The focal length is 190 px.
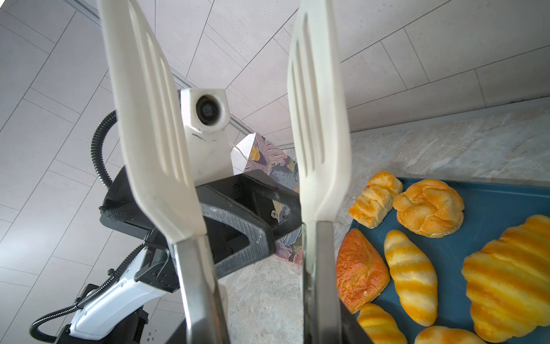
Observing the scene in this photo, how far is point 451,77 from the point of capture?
34.3 centimetres

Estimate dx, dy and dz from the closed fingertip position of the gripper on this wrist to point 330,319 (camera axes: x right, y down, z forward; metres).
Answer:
(0.022, -0.010, -0.032)

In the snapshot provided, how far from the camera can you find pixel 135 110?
0.052 metres

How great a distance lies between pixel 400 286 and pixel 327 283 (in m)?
0.322

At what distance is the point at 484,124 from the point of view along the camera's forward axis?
1.095 feet

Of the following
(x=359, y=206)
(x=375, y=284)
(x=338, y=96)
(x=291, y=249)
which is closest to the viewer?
(x=338, y=96)

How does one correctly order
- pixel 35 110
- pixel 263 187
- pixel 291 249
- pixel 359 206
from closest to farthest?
pixel 263 187
pixel 359 206
pixel 291 249
pixel 35 110

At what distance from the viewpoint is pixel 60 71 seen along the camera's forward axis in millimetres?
623

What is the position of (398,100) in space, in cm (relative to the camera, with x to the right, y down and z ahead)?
(29.8, -17.8, 43.1)

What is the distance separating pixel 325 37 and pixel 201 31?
587mm

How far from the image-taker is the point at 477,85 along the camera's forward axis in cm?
33.4

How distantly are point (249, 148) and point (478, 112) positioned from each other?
16.71 inches

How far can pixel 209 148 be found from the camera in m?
0.165

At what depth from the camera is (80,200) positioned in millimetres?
660

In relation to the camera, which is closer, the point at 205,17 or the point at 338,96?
the point at 338,96

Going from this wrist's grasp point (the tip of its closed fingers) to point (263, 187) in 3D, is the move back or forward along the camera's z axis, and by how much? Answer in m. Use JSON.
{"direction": "forward", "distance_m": 0.049}

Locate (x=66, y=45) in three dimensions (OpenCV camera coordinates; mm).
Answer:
(-642, -430, 629)

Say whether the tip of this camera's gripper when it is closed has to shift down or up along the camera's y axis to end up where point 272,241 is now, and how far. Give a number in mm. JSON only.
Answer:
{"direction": "up", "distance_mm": 23}

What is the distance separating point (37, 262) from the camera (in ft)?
1.993

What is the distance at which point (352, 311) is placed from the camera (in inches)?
13.86

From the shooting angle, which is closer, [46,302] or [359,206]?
[359,206]

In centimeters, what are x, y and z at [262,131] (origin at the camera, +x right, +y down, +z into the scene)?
(-1.3, -23.1, 88.7)

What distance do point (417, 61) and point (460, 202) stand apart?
23.8 centimetres

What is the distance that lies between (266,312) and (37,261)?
0.736 m

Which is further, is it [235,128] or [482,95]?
[235,128]

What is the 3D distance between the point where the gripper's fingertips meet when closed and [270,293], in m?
0.520

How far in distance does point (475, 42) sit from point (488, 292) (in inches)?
12.81
